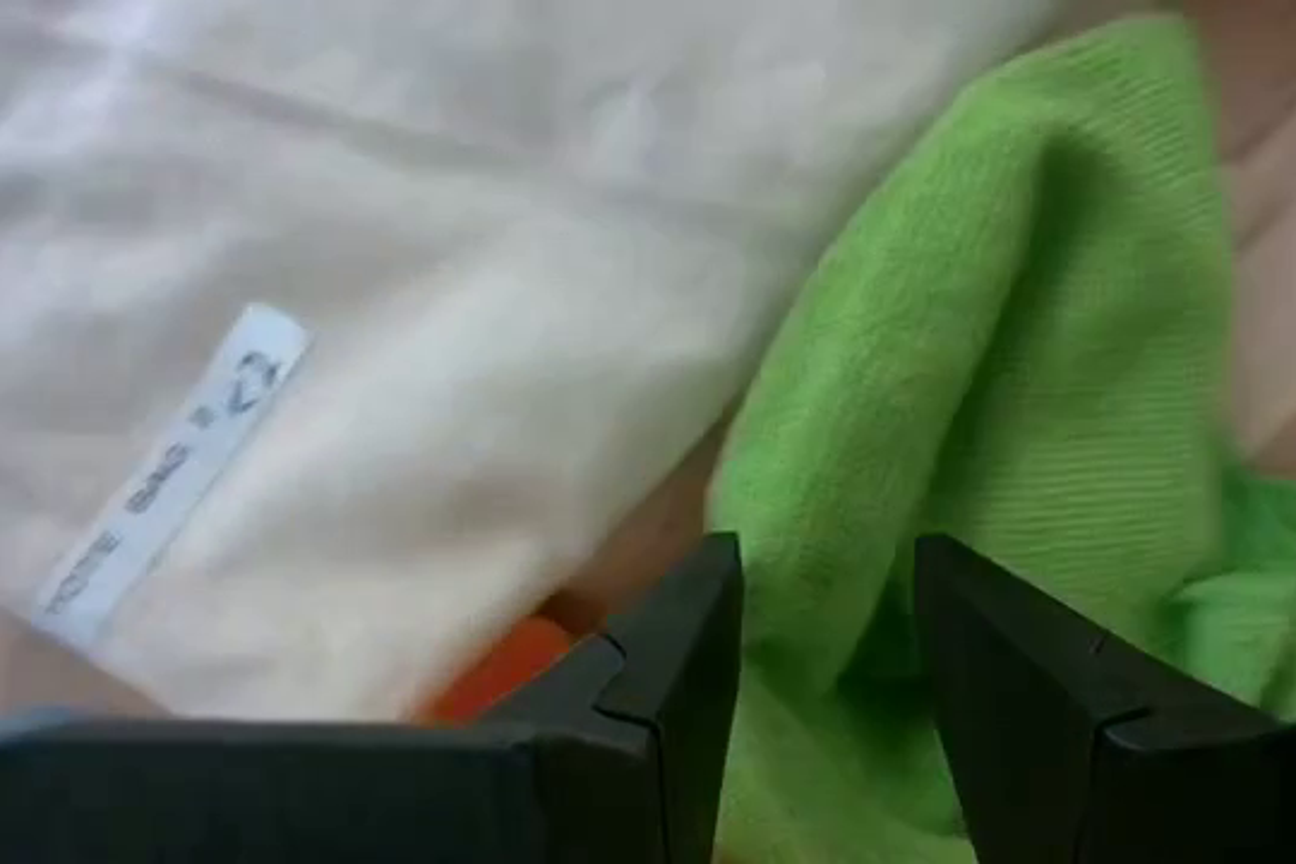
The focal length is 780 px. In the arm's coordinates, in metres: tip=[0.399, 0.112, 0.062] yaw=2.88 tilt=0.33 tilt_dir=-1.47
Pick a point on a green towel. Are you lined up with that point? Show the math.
Green towel: pixel (982, 406)
Spot straight below the gripper: (839, 560)
Offset right in the image ≈ 0.024 m
Offset up in the image ≈ 0.024 m
Image right, in the arm's axes = (cos(yaw), sin(yaw)) = (cos(2.88), sin(2.88)) = (-0.966, 0.259)
Image up, in the arm's axes = (-sin(yaw), cos(yaw)) = (-0.259, -0.966)
Move = offset right × image right + offset up × image up = 0.024 × (-0.966, 0.259) + 0.024 × (-0.259, -0.966) = (-0.029, -0.017) m
New position = tip + move = (0.399, 0.112) + (-0.029, -0.017) = (0.370, 0.095) m
Distance to move = √((-0.029)² + (-0.017)²) = 0.034 m
Lined up (within 0.02 m)? 0.034 ≥ 0.02, so no
